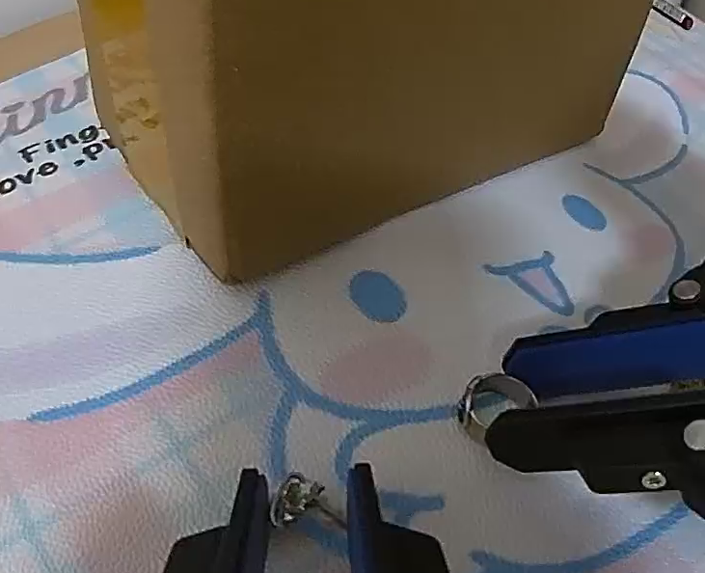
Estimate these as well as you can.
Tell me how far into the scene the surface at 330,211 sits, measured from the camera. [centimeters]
Close to 16.3 cm.
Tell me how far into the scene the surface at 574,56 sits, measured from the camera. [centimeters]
Close to 18.1 cm.
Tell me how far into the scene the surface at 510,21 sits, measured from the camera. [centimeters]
Close to 14.9 cm.
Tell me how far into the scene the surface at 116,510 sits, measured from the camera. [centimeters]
Close to 11.9 cm.
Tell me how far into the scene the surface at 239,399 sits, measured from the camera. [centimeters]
Close to 14.2 cm.
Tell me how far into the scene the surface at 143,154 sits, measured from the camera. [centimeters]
Close to 16.8 cm.
